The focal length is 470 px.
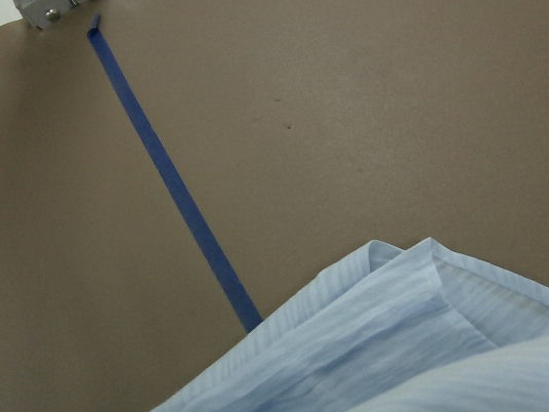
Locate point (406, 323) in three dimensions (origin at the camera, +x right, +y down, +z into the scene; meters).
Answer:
(0.061, 0.055, 0.220)

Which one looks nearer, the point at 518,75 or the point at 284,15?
the point at 518,75

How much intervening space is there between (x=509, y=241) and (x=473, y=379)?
76mm

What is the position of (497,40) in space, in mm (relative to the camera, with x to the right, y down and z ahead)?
(129, -96, 272)

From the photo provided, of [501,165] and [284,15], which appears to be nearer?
[501,165]

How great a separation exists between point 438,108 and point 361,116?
0.043 metres

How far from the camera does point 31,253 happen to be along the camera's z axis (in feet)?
0.948

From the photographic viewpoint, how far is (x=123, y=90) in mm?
325

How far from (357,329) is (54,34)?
314 mm

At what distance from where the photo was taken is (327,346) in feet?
0.735

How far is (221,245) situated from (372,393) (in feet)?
0.355

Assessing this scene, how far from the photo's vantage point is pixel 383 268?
233 mm

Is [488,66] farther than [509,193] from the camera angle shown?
Yes

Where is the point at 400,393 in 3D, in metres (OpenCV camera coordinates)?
(0.049, 0.072, 0.181)

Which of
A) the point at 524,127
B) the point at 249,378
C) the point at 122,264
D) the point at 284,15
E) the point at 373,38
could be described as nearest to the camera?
the point at 249,378

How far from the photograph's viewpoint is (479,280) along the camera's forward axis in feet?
0.724

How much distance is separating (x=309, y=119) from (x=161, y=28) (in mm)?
140

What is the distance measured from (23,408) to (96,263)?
8.3 cm

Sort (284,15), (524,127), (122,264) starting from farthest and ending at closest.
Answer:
1. (284,15)
2. (122,264)
3. (524,127)

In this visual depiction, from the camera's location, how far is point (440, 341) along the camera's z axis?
21.3cm

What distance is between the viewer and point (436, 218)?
23.9 centimetres

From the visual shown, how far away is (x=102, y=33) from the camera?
35.3 cm

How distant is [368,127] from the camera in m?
0.269
